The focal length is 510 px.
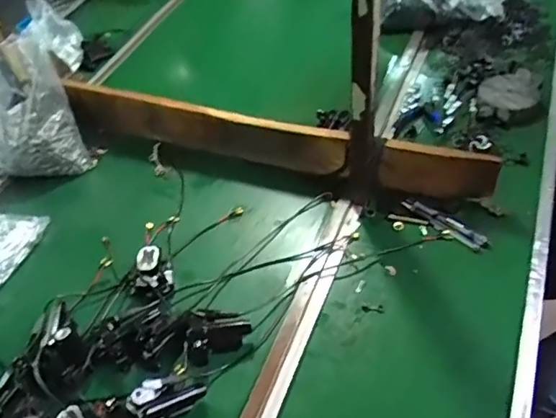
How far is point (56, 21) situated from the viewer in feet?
3.82

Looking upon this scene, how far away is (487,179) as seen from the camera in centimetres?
72.2

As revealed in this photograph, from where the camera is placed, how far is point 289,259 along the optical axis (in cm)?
76.3

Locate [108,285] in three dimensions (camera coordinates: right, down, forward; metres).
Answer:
(-0.251, 0.113, 0.756)

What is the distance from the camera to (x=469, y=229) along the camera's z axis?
0.73 m

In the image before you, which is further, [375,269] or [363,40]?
[375,269]

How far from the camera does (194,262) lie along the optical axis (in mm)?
766

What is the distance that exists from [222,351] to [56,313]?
0.24 m

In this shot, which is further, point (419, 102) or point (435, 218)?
point (419, 102)

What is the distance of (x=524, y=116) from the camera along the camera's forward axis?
86.7cm

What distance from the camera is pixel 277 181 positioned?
91.3cm

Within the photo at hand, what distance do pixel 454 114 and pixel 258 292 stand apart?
0.48 m

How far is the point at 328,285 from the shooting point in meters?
0.72

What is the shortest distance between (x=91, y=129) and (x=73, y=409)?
1.914ft

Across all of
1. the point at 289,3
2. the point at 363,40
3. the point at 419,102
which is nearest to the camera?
the point at 363,40

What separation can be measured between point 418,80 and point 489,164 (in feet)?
1.23

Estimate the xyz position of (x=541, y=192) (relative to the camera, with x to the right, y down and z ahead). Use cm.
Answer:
(38.6, -2.5, 74.5)

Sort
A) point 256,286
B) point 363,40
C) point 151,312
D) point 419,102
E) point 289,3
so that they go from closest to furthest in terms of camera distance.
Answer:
point 363,40 < point 151,312 < point 256,286 < point 419,102 < point 289,3

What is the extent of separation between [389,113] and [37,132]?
627 mm

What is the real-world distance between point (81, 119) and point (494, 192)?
0.76 m

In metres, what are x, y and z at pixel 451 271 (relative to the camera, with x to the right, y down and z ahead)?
(0.246, 0.089, 0.725)

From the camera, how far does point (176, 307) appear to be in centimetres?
70.9

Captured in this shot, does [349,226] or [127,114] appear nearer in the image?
[349,226]
